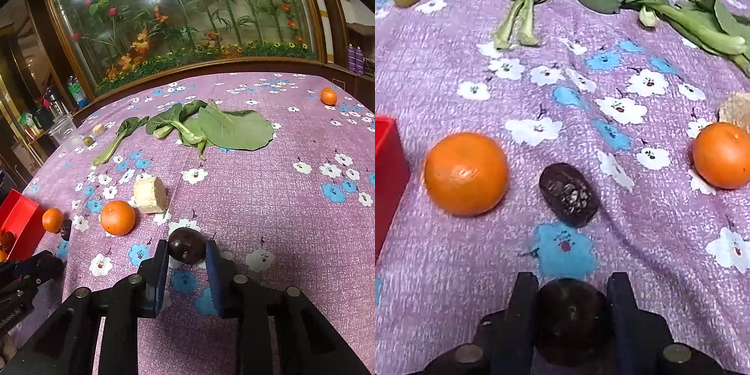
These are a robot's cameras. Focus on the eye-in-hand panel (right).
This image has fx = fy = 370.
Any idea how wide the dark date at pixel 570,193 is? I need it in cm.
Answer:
To fit around the dark date at pixel 570,193, the fingers should spread 1.9 centimeters.
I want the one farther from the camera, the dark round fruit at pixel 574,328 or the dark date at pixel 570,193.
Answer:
From the camera's viewpoint, the farther of the dark round fruit at pixel 574,328 and the dark date at pixel 570,193 is the dark date.
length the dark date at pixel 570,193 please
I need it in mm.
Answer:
Lengthwise, the dark date at pixel 570,193 comes in at around 28 millimeters.
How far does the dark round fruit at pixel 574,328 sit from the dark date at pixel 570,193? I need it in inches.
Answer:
The distance of the dark date at pixel 570,193 from the dark round fruit at pixel 574,328 is about 2.2 inches.
